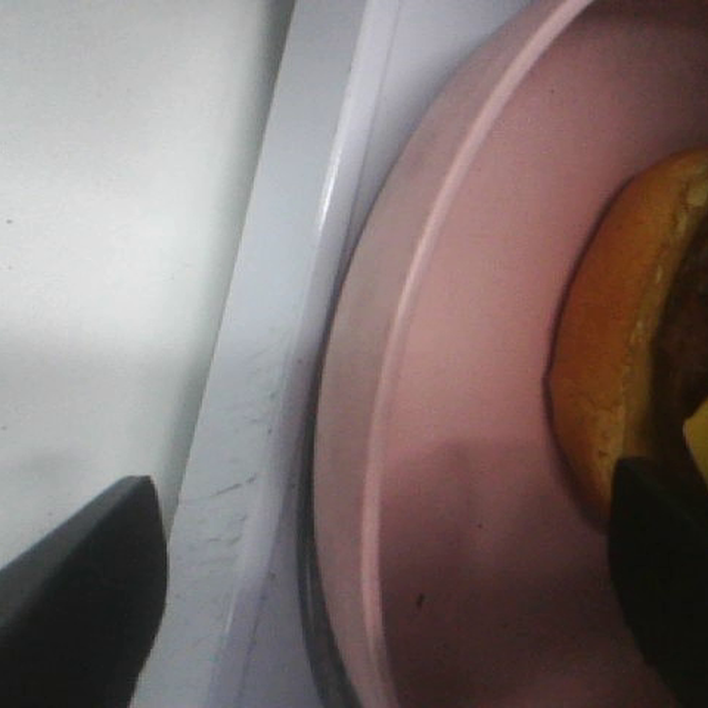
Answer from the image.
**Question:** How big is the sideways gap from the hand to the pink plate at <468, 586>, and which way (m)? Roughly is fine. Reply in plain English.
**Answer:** Taken left-right from the claw, the pink plate at <468, 586> is located 0.02 metres right.

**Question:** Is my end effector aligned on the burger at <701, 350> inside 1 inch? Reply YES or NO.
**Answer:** NO

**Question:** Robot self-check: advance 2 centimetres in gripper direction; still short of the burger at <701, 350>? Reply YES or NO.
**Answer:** YES

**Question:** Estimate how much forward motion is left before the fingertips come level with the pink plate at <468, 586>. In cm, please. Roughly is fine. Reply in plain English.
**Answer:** Along the tool axis, the pink plate at <468, 586> sits beyond the tool tip by 4 centimetres.

